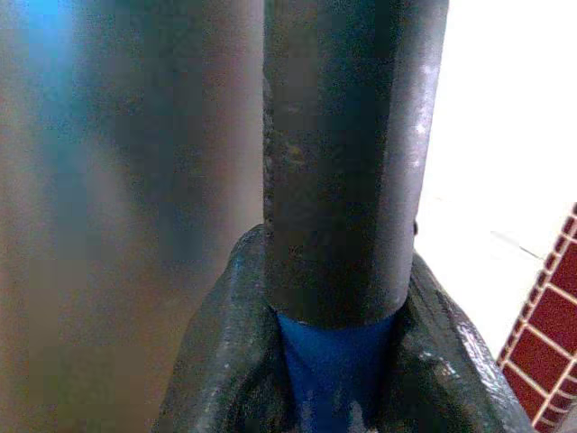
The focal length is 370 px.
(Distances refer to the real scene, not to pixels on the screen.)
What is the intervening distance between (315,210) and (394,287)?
19mm

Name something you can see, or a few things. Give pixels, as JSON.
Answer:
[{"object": "black grip", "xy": [347, 152]}]

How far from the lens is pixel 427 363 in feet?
0.185

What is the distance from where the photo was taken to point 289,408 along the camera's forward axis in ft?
0.212

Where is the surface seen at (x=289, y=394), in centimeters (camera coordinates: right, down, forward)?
(0.0, 3.2, 6.4)

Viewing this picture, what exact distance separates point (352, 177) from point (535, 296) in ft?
1.397

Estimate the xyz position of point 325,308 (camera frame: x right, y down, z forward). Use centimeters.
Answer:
(0.6, 1.4, 5.6)

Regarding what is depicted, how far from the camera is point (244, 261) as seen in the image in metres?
0.070

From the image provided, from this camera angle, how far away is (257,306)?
0.201 feet

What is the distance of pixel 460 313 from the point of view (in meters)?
0.064

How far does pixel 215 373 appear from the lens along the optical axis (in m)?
0.053

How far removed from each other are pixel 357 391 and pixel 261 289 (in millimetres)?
24

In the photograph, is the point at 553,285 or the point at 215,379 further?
the point at 553,285

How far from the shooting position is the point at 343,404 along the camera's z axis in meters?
0.064

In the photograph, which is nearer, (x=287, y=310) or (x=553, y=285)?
(x=287, y=310)

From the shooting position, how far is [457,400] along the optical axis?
0.053 m
